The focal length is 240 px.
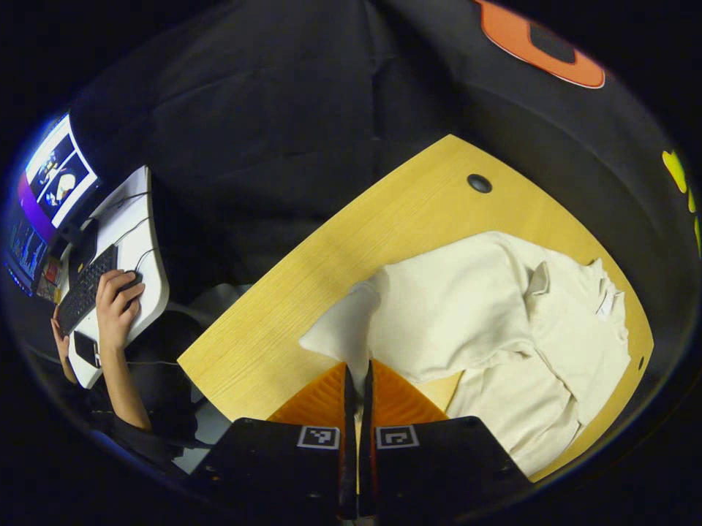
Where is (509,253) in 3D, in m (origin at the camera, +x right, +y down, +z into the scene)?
(0.229, -0.017, 0.284)

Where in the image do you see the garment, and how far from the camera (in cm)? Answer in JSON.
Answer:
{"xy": [518, 343], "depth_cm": 20.0}

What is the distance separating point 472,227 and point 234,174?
2.127 ft

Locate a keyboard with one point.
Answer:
(85, 288)

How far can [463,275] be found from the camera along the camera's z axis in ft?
0.94

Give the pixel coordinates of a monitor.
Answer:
[57, 174]

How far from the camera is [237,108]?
15.62 inches

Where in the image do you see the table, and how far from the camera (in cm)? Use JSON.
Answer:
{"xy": [306, 292], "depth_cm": 29.6}

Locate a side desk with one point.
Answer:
(140, 241)

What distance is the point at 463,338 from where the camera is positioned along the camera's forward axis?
0.25 metres

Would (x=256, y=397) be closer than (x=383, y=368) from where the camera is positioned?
No

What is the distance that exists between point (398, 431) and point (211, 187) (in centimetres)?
77.8

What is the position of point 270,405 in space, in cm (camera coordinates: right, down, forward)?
(-10.4, 20.1, 22.8)

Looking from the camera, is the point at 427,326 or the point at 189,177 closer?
the point at 427,326

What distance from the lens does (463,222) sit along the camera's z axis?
343mm

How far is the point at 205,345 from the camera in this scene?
261mm

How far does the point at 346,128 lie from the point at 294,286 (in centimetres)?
54.6

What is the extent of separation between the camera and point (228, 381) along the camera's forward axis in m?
0.24

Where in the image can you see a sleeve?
[343, 332]

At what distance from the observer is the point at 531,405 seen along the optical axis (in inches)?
7.56

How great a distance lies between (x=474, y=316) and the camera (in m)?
0.26

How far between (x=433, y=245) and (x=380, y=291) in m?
0.12

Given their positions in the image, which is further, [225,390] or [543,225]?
[543,225]
